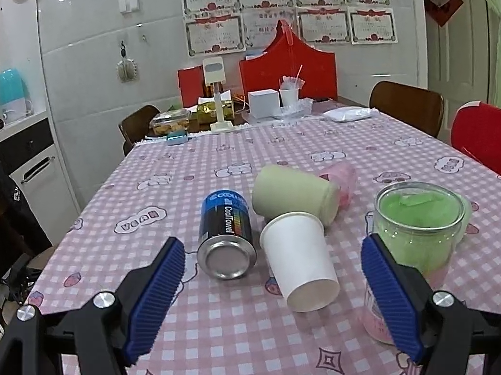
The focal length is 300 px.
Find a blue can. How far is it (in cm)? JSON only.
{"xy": [224, 237], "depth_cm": 30.5}
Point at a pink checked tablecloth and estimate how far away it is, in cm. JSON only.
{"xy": [221, 359], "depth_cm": 22.3}
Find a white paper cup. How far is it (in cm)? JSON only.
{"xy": [301, 261], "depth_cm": 26.9}
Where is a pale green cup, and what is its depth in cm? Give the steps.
Pixel: (293, 193)
Opposite edges: (252, 191), (338, 199)
Span in the image = √((338 − 252)² + (199 − 191)²) = 86 px
Real span ≈ 11.8 cm
Distance from the camera = focal length × real span / span in the image = 300 × 11.8 / 86 = 41.2 cm
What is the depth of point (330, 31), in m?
1.388
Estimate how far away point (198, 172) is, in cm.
63.9
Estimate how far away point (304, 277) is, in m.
0.253
